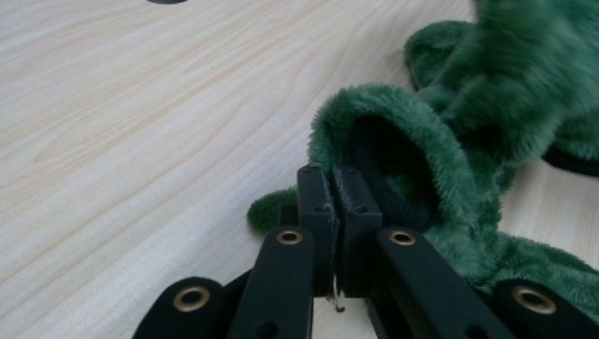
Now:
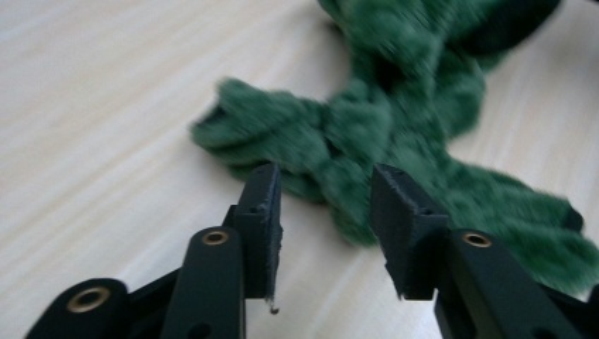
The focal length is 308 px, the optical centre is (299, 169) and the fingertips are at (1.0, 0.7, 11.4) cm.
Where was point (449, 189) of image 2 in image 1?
[499, 267]
